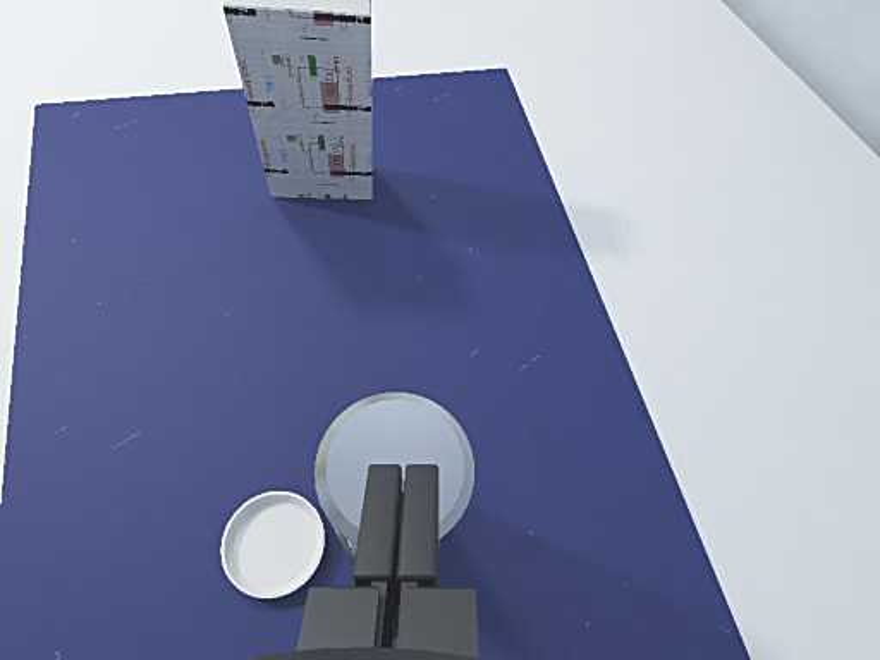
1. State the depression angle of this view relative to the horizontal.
63°
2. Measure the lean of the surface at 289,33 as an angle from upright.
0°
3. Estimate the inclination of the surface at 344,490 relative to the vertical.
90°
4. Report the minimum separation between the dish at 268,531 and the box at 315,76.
0.20 m
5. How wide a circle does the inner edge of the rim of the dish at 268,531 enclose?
0.05 m
